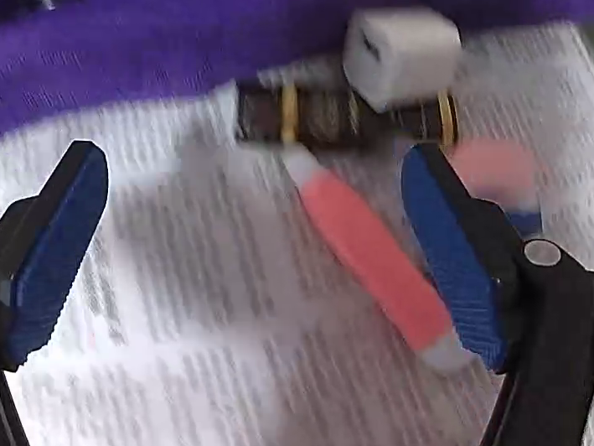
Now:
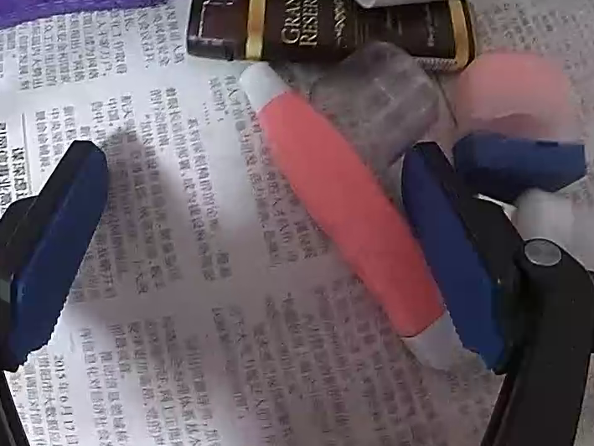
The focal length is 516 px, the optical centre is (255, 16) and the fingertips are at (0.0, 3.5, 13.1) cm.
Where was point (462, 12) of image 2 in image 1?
[448, 103]
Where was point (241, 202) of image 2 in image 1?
[280, 254]
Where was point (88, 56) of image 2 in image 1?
[148, 140]
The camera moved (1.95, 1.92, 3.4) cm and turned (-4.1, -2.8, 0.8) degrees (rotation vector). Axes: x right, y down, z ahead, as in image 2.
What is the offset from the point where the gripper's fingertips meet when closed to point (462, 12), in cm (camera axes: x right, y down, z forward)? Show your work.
In image 1: (448, 103)
Lens distortion: too large to triangulate
Estimated depth ~ 13.6 cm
Right of the camera ~ 5.8 cm
Down from the camera ~ -0.1 cm
From the fingertips = (right, down, depth) - fingertips = (5.8, -0.1, 13.6) - (0.0, 3.5, 13.1) = (5.8, -3.6, 0.5) cm
Between the fingers? no
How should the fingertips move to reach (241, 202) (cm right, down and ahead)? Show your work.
In image 1: (280, 254)
Lens distortion: noticeable, but triangulation still works here
Corrected for the turn = (280, 254) rotated by (4.1, 2.8, -0.8) degrees = (307, 211)
Disparity in x = 307 - 241 = 66 px
Pixels from centre = 307 - 255 = 52 px
Depth = (focal length * move right - pixels from centre * move ahead) / disparity = (516 * 1.95 - 52 * 3.4) / 66 = (1006.2 - 176.8) / 66 = 829.4 / 66 = 12.6 cm
Right of the camera ~ -0.4 cm
Down from the camera ~ 4.8 cm
From the fingertips = (right, down, depth) - fingertips = (-0.4, 4.8, 12.6) - (0.0, 3.5, 13.1) = (-0.4, 1.3, -0.5) cm
Between the fingers? maybe
